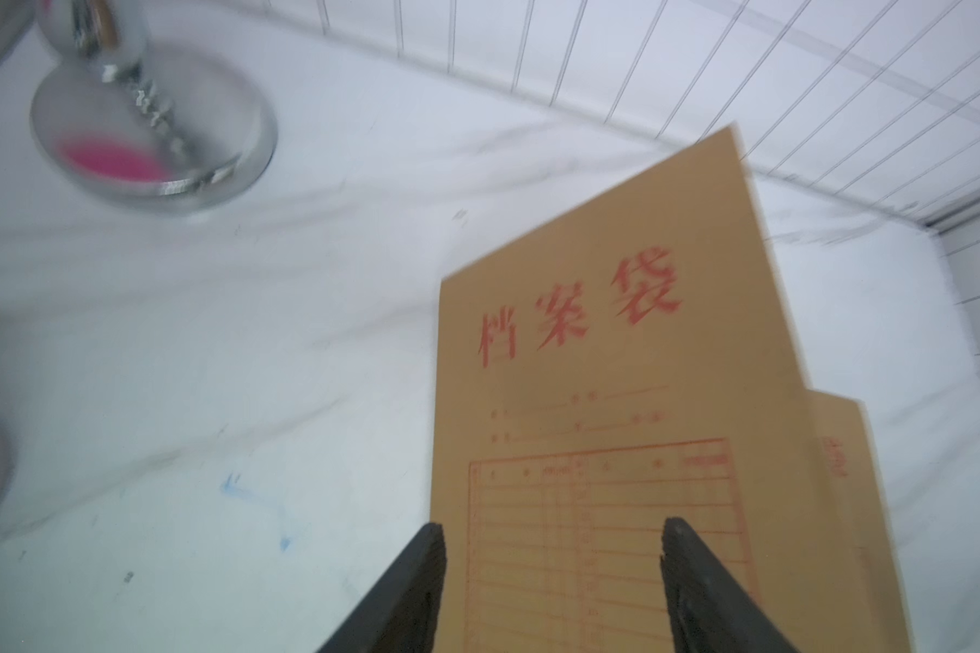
### What's the fingertip-to-target distance if the target is the brown kraft-paper file bag seen at (624,409)?
(A) 26 millimeters
(B) 52 millimeters
(C) 104 millimeters
(D) 13 millimeters
C

